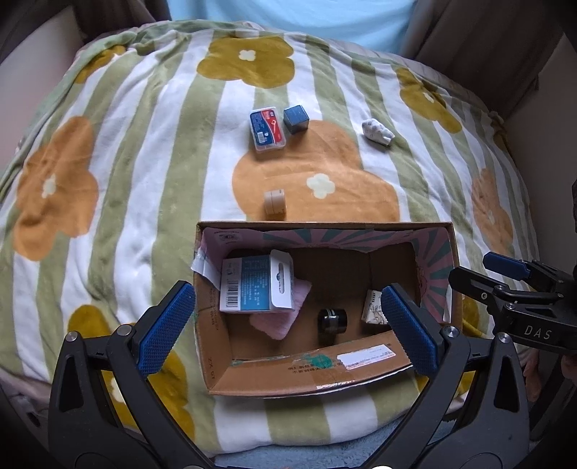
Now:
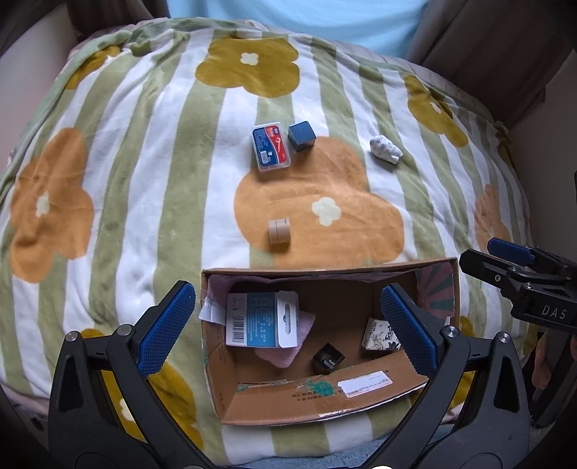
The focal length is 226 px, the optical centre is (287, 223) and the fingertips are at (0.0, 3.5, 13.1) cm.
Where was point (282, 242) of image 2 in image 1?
[277, 212]
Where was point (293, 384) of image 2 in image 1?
[289, 358]
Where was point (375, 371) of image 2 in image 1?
[376, 345]
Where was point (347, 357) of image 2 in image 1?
[347, 329]
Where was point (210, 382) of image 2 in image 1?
[199, 344]
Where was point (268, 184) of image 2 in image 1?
[265, 163]
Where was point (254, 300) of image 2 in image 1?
[248, 263]
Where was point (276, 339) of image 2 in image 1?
[269, 300]
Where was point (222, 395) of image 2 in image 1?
[212, 361]
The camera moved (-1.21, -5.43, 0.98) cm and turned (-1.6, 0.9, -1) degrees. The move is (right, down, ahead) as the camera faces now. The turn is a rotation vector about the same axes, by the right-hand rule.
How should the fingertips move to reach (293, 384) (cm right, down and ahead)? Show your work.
Same point in image 1: (289, 358)
Lens distortion: too large to triangulate
Depth ≈ 25.9 cm
Right of the camera ≈ 0.7 cm
Down from the camera ≈ 22.8 cm
From the fingertips = (right, down, depth) - fingertips = (0.7, 22.8, 25.9) - (0.0, 3.5, 13.1) = (0.7, 19.3, 12.8) cm
Would closing now pinch that exact spot? no
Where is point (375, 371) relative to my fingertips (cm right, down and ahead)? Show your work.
Same point in image 1: (376, 345)
Lens distortion: too large to triangulate
Depth ≈ 25.3 cm
Right of the camera ≈ 12.6 cm
Down from the camera ≈ 21.3 cm
From the fingertips = (right, down, depth) - fingertips = (12.6, 21.3, 25.3) - (0.0, 3.5, 13.1) = (12.6, 17.8, 12.2) cm
Would closing now pinch that exact spot? no
